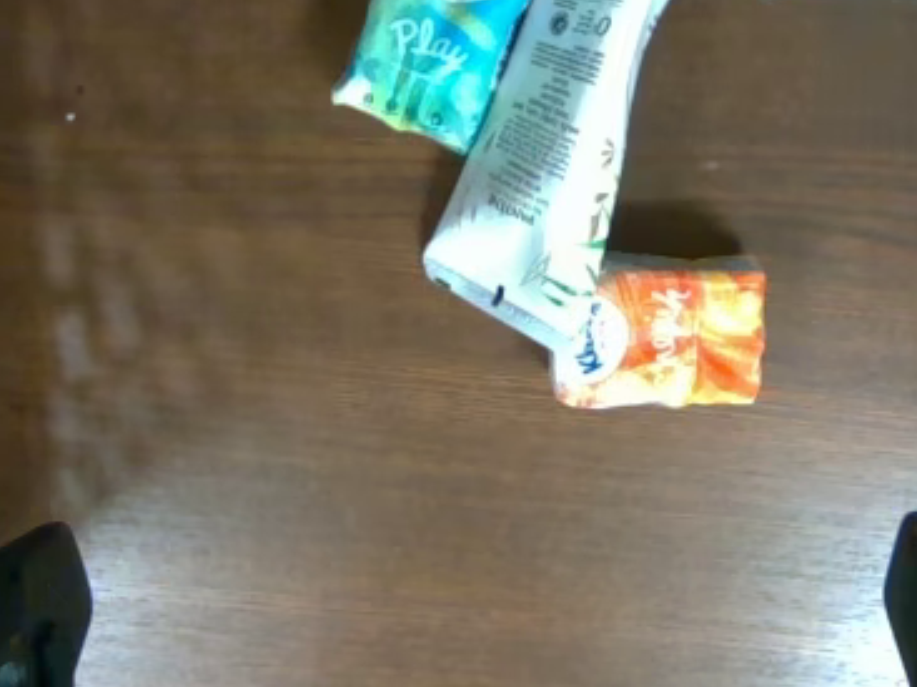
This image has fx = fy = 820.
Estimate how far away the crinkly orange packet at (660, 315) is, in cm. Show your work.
Physical size ≈ 5.4 cm
Opposite edges: (660, 259), (660, 404)
Size in the image = 404 − 259 = 145 px
Depth = focal length × physical size ÷ size in the image = 820 × 5.4 ÷ 145 = 30.5 cm
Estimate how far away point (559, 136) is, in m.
0.262
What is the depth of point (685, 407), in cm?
32.3
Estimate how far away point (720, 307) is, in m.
0.287
